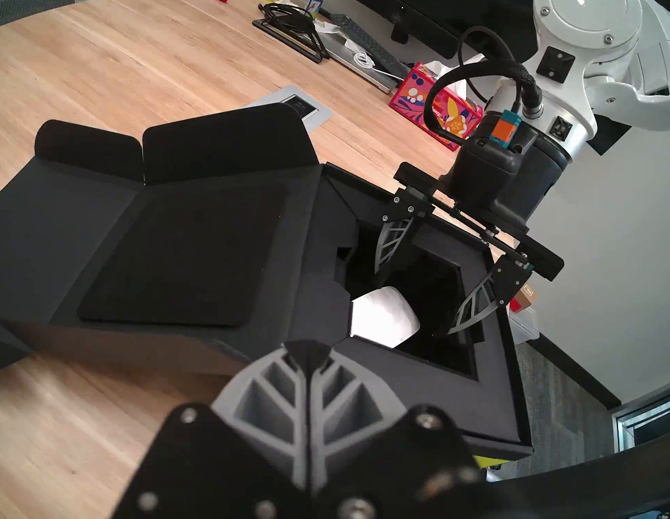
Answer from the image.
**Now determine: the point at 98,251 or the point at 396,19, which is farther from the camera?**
the point at 396,19

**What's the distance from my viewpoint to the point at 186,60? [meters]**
0.603 meters

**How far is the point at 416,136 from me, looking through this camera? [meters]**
0.882 meters

